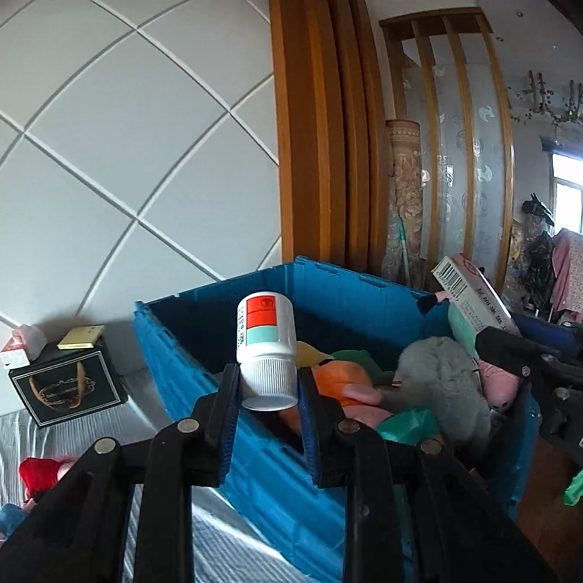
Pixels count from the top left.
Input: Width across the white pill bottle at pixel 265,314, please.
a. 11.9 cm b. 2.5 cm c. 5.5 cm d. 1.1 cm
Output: b.
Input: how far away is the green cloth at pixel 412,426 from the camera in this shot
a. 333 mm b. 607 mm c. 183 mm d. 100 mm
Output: c.
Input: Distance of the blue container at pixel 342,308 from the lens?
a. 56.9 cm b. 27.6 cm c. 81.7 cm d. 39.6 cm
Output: a.
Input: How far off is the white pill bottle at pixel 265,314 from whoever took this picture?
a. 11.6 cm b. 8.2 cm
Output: a.
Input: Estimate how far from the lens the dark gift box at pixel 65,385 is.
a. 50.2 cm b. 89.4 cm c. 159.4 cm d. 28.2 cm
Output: a.
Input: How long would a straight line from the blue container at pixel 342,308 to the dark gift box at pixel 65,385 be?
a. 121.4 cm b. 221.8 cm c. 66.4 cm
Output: c.
